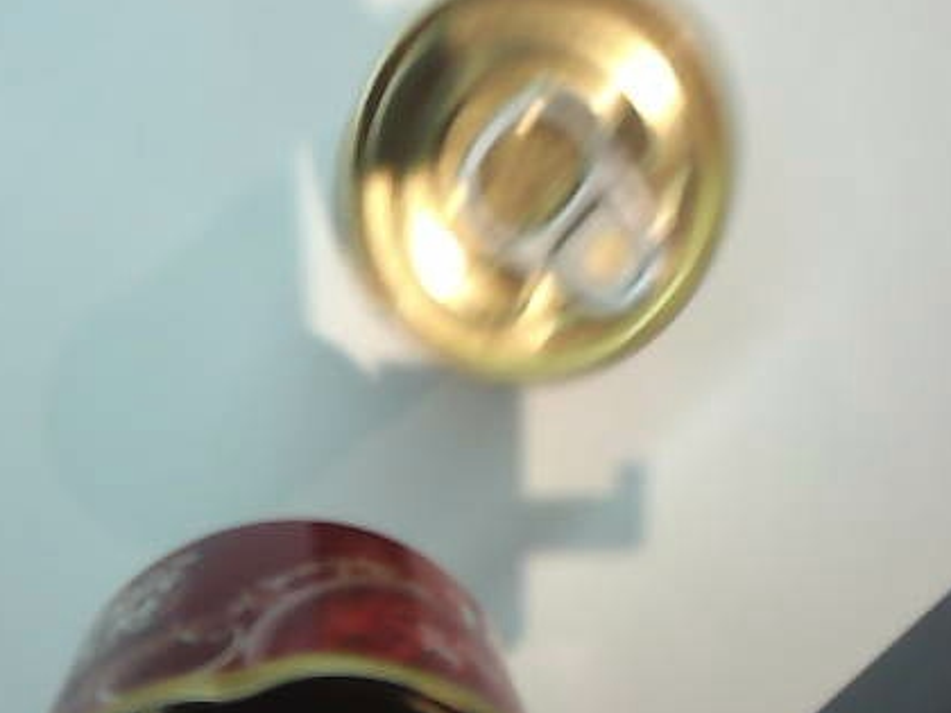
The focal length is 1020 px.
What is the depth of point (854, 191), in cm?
21.7
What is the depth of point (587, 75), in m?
0.14
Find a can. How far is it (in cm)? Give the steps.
Location: (533, 182)
Edges: (343, 170), (727, 170)
Span in the image = 727 - 343 = 384 px
True span ≈ 5.3 cm
Distance = focal length × true span / span in the image = 1020 × 5.3 / 384 = 14.1 cm
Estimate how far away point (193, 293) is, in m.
0.21
